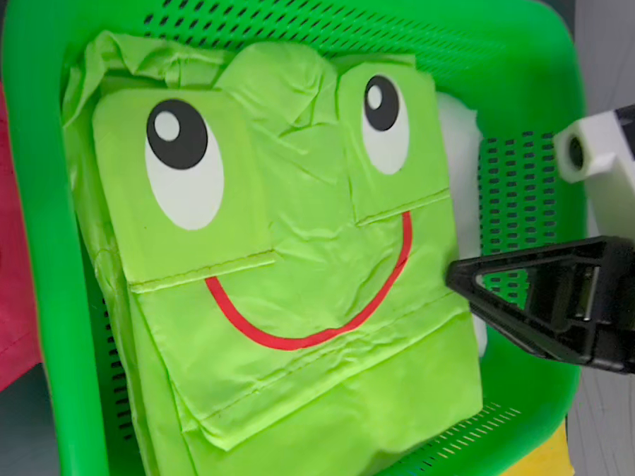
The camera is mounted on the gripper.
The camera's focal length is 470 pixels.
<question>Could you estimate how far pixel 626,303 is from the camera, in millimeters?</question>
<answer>Around 267 millimeters.</answer>
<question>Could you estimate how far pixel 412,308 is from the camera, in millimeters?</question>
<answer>Around 287 millimeters.</answer>
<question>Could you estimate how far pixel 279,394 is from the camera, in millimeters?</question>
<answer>Around 223 millimeters.</answer>
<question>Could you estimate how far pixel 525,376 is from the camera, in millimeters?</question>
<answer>Around 366 millimeters.</answer>
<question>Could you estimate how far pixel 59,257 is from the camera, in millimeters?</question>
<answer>Around 132 millimeters.</answer>
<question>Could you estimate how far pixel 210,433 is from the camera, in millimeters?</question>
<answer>Around 194 millimeters.</answer>
